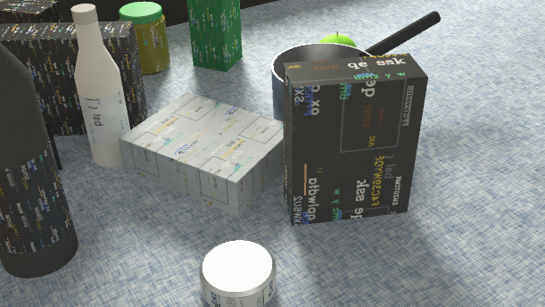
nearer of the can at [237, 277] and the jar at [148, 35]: the can
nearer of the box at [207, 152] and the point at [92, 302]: the point at [92, 302]
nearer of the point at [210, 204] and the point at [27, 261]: the point at [27, 261]
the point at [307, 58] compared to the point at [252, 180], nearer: the point at [252, 180]
